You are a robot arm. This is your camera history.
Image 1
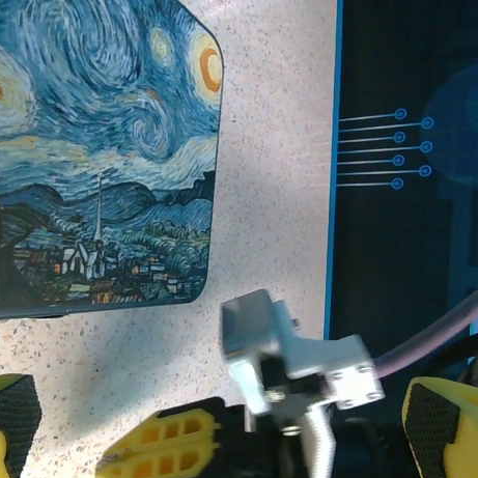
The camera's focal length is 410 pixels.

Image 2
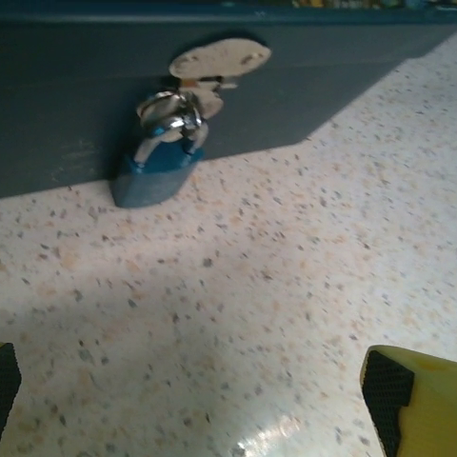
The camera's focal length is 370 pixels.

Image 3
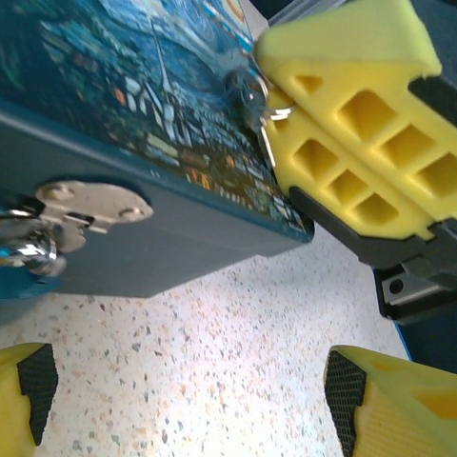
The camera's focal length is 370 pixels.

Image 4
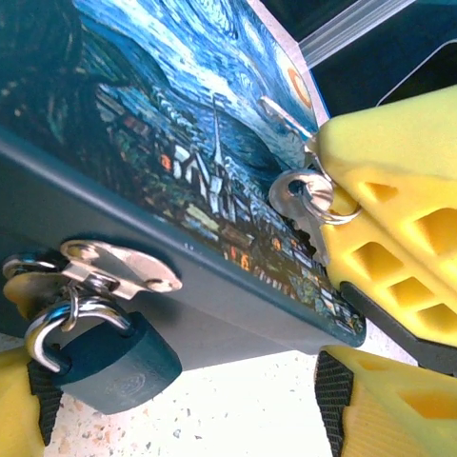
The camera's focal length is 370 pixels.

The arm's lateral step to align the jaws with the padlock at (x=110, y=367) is 1.5 centimeters to the left.
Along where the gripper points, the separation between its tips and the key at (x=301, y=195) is 1.3 centimeters.
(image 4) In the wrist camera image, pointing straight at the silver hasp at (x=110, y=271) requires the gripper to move up.
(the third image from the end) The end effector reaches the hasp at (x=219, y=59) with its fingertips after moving 0.6 centimeters to the right, 6.9 centimeters up and 1.4 centimeters forward.
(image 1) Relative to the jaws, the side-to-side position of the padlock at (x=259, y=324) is 1.7 centimeters to the right.
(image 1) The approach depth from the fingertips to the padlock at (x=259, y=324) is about 6.6 centimeters.
